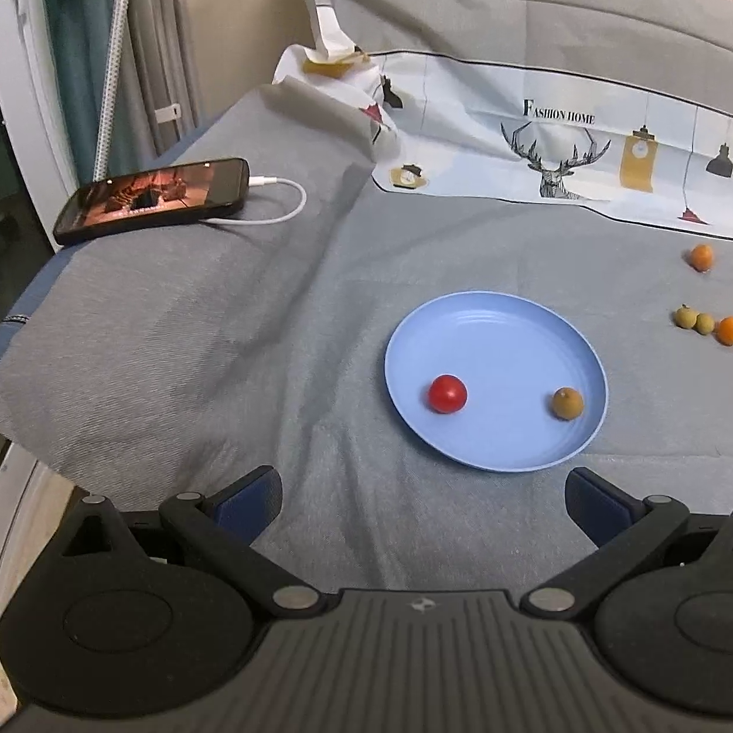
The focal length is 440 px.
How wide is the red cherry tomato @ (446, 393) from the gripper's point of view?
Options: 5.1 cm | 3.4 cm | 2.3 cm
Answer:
3.4 cm
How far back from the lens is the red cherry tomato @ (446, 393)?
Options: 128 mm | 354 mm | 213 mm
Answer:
354 mm
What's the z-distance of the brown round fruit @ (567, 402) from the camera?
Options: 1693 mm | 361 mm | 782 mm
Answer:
361 mm
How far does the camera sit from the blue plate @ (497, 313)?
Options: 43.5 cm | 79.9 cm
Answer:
43.5 cm
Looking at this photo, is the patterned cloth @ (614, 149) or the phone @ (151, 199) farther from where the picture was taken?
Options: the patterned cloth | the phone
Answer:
the patterned cloth
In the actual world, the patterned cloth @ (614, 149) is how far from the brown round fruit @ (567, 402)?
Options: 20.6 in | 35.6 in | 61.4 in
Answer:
20.6 in
